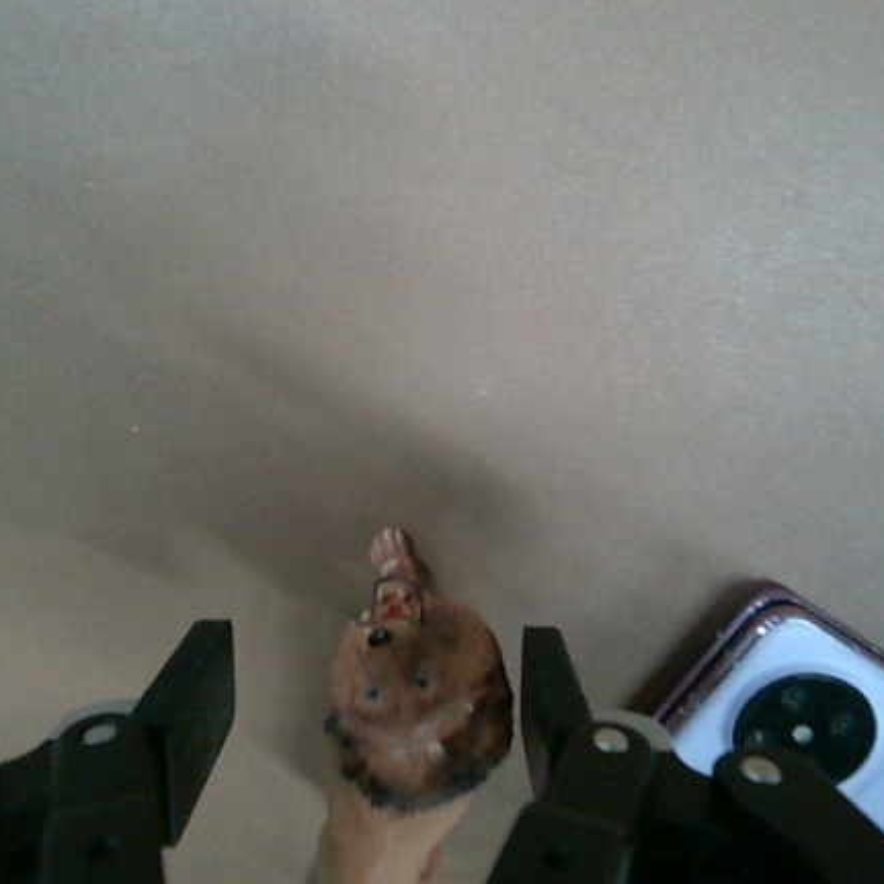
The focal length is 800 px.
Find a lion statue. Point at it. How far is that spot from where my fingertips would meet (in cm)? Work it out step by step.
Where the fingertips would meet: pixel (377, 701), depth ≈ 16.4 cm
Lion statue: pixel (417, 692), depth ≈ 12.1 cm
Forward = object depth - fingertip depth = 12.1 - 16.4 = -4.3 cm
Right of the fingertips ≈ 0.9 cm
Down from the fingertips ≈ -1.8 cm
Distance = √(forward² + right² + down²) = √((-4.3)² + 0.9² + (-1.8)²) = 4.7 cm
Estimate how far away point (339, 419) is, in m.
0.181
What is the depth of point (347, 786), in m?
0.139
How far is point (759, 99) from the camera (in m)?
0.159
